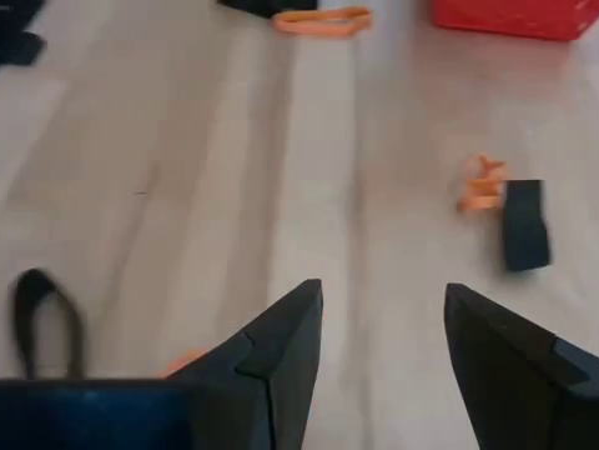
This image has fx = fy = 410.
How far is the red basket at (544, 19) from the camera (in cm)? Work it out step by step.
Actual size ≈ 13.2 cm
Opposite edges: (433, 20), (595, 20)
Size in the image = 595 - 433 = 162 px
Depth = focal length × actual size / size in the image = 410 × 13.2 / 162 = 33.4 cm
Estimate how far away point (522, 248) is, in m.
0.207
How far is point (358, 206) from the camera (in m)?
0.229
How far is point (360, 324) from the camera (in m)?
0.192
